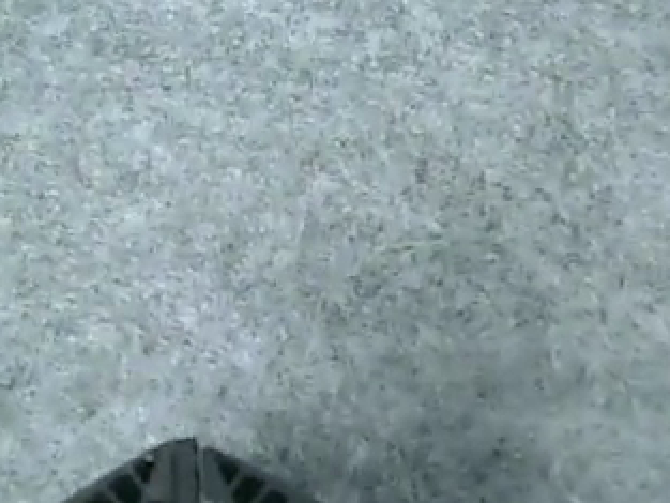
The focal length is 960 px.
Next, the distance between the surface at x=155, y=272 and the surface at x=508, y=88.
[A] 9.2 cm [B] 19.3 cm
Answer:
[A]
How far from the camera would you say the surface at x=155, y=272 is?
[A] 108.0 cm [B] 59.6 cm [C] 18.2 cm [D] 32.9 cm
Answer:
[C]
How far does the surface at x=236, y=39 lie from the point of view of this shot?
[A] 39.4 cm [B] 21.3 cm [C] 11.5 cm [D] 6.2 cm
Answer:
[B]
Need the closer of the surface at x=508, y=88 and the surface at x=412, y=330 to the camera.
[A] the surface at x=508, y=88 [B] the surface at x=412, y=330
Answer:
[B]
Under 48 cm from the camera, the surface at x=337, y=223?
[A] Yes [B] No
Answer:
[A]
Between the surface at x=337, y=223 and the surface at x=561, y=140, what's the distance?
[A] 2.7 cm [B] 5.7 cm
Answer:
[B]
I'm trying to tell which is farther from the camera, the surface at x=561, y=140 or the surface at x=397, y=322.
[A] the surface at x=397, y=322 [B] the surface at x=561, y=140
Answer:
[B]
